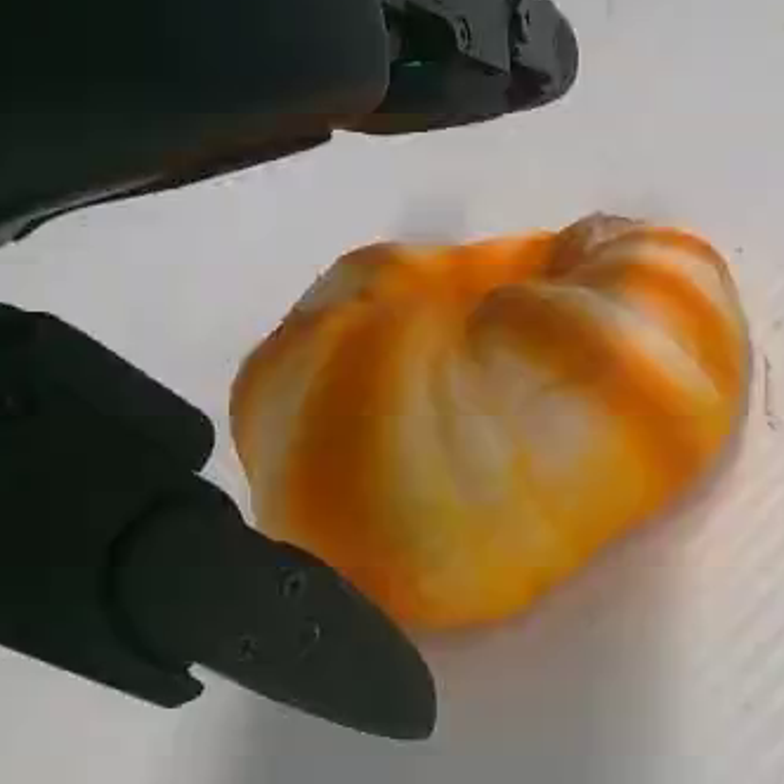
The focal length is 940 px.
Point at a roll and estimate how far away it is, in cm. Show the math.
Position in the image: (508, 414)
Edge pixels: (239, 457), (744, 398)
Size in the image = √((744 − 239)² + (457 − 398)²) = 508 px
True size ≈ 9.8 cm
Depth = focal length × true size / size in the image = 940 × 9.8 / 508 = 18.1 cm
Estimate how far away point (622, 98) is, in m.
0.289
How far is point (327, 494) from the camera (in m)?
0.165
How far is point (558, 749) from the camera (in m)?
0.167
